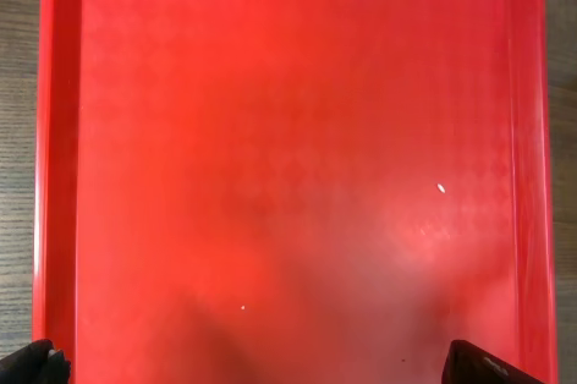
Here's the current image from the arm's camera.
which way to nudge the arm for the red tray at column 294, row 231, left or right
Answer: The answer is right.
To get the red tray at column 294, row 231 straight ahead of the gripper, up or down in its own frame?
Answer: It's down in the gripper's frame.
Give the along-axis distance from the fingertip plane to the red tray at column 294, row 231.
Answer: 11.9 cm ahead.
